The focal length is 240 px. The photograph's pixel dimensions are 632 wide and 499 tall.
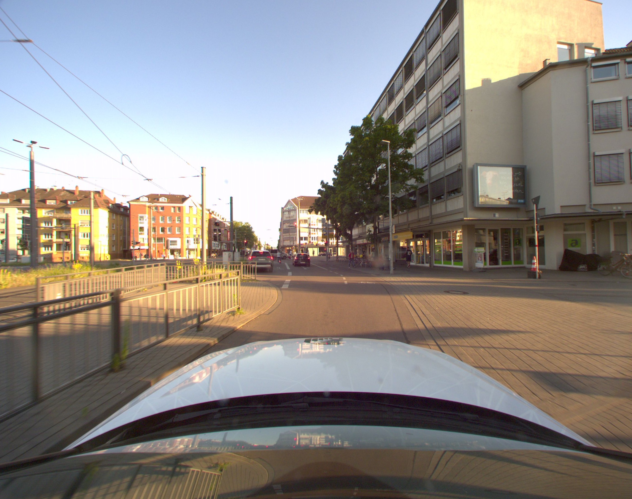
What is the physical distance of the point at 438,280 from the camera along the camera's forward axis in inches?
454

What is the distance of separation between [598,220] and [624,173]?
3.24 meters

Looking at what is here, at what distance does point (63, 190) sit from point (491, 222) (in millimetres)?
107323

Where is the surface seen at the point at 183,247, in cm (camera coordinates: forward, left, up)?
(7271, 4216, 11)

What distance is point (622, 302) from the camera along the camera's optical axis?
22.2 feet

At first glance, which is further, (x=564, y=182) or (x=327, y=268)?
(x=327, y=268)

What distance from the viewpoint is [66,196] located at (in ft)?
231

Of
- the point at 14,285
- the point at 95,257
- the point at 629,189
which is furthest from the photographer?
the point at 95,257

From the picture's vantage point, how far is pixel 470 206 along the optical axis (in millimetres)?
15451

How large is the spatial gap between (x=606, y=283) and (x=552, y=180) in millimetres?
7378

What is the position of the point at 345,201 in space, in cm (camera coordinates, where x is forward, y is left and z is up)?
(1704, -182, 330)

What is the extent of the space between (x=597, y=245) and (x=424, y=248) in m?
9.77

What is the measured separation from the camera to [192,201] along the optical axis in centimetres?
7564

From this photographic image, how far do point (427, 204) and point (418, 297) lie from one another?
14718mm

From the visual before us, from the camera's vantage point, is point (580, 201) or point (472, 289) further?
point (580, 201)

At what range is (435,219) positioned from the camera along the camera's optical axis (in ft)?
62.1

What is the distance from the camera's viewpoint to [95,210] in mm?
65906

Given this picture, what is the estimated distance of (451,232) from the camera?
17.0m

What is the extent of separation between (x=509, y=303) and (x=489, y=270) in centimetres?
1016

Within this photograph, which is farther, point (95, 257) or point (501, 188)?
point (95, 257)

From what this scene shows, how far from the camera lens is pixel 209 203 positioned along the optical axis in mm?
20874

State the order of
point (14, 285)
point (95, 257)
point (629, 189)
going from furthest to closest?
point (95, 257) > point (629, 189) > point (14, 285)

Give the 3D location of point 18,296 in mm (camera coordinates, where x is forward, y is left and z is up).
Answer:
(8197, 10464, -1656)
